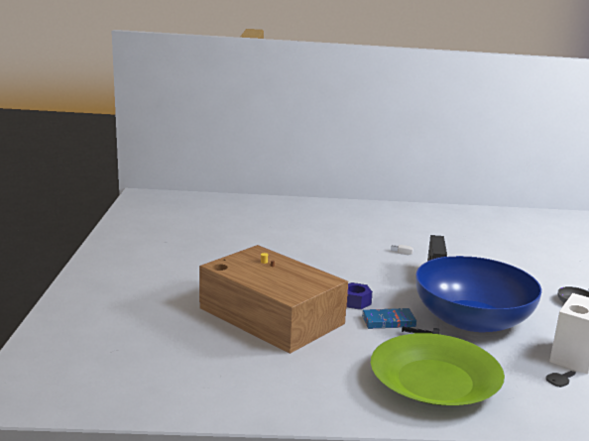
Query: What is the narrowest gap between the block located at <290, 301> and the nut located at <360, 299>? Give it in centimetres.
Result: around 4 cm
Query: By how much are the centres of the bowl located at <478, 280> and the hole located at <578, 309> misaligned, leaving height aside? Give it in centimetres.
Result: around 14 cm
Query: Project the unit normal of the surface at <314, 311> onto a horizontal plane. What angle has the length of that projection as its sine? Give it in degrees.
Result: around 90°
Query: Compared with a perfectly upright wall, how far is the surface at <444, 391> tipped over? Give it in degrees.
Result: around 90°
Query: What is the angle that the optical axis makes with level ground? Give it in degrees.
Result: around 20°
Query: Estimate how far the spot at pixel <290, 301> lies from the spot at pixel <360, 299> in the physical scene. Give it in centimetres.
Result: around 15 cm
